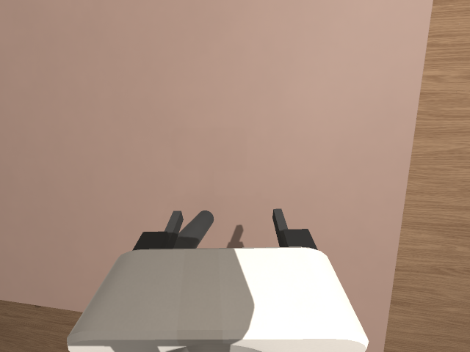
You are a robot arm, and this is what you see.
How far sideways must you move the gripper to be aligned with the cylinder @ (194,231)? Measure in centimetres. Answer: left 3.3 centimetres
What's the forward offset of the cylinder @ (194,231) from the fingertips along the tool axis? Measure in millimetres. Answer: around 8 millimetres
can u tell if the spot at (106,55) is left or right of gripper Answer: left
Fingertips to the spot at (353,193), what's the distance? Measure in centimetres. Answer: around 15.6 centimetres
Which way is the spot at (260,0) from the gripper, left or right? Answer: right
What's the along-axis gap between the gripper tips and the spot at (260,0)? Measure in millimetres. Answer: around 157 millimetres
